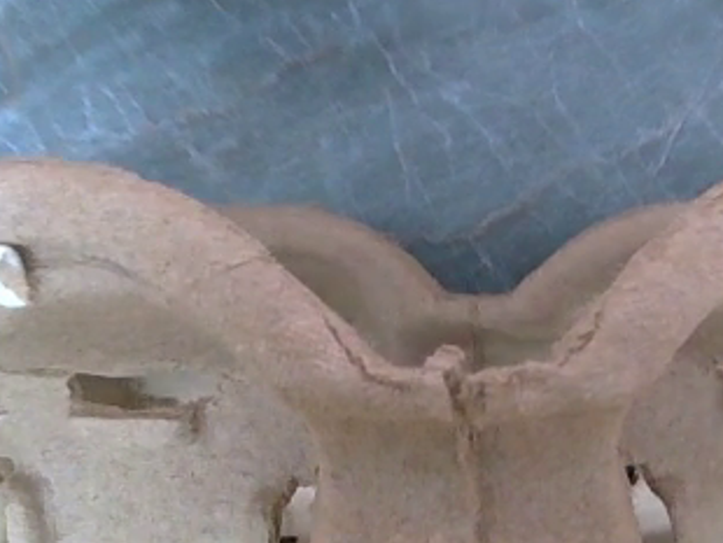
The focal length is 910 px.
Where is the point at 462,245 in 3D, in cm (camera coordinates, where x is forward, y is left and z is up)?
(22.1, -2.5, 0.6)

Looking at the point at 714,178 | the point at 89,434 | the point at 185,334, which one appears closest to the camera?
the point at 185,334

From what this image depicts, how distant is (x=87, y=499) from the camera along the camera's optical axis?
0.120 metres

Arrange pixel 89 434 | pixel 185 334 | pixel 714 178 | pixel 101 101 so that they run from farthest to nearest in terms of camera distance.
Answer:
pixel 101 101, pixel 714 178, pixel 89 434, pixel 185 334

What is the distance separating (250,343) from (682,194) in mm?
161

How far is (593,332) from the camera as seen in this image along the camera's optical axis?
0.076m

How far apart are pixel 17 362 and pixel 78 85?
0.471 feet

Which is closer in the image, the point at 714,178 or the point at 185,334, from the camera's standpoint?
the point at 185,334

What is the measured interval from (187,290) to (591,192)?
154mm

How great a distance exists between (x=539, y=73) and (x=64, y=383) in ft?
0.460

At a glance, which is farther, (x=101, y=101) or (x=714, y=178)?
(x=101, y=101)

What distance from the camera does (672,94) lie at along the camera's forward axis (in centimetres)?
21.0

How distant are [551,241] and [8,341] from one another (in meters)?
0.145

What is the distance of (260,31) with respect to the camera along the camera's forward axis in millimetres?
228

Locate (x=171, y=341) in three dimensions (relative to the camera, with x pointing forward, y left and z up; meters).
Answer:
(0.101, 0.020, -0.007)

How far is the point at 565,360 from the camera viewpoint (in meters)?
0.076

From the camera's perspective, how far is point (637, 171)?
21.3cm

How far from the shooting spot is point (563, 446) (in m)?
0.075

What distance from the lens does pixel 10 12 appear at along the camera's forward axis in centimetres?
23.9

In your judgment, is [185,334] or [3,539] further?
[3,539]

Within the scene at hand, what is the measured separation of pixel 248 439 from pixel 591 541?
5.0cm

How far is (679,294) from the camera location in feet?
0.245

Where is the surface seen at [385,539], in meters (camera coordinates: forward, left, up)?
(0.076, -0.002, -0.022)
